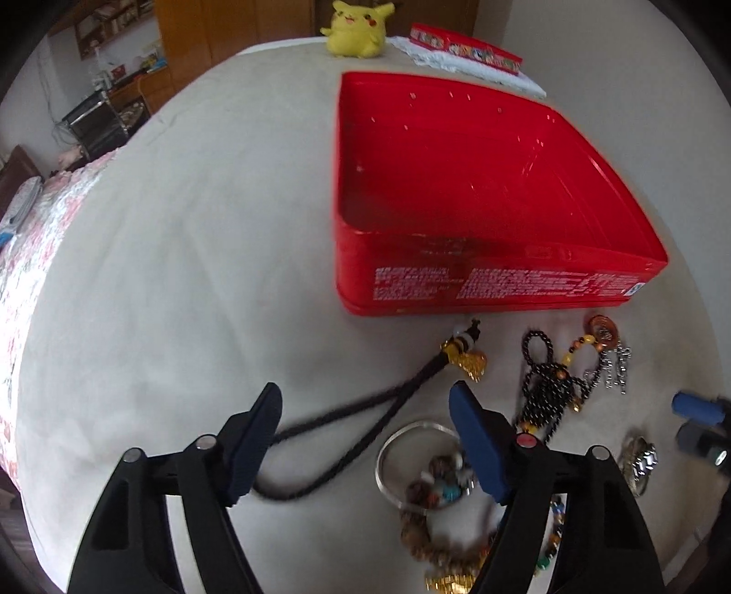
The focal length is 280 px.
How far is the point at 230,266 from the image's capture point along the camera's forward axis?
0.168 metres

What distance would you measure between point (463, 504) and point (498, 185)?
0.254 m

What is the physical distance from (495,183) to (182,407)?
11.79 inches

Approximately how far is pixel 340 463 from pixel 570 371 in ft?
0.501

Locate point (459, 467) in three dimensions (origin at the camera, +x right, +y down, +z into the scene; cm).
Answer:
(4.5, 7.6, 11.5)

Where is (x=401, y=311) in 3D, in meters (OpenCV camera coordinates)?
(0.020, 0.000, 0.153)

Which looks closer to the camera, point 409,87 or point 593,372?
point 593,372

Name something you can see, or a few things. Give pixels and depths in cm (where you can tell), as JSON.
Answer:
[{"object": "open red box", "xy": [457, 283], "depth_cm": 13.0}, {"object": "floral quilt", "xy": [41, 273]}, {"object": "silver chain", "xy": [614, 365]}, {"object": "red lid", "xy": [465, 47]}, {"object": "yellow plush toy", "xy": [359, 30]}, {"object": "silver watch", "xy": [640, 462]}]

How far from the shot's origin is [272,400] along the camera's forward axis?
0.100m

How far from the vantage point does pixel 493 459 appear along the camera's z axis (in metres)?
0.067

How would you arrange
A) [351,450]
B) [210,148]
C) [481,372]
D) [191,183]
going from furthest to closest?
1. [210,148]
2. [191,183]
3. [481,372]
4. [351,450]

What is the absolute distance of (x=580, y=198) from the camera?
0.707 feet

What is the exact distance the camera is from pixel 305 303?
0.158 meters

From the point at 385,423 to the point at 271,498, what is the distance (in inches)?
2.76

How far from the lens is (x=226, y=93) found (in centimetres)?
32.4

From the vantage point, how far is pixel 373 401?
0.441ft

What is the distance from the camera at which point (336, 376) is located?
0.141 meters

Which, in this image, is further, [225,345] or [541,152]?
[541,152]
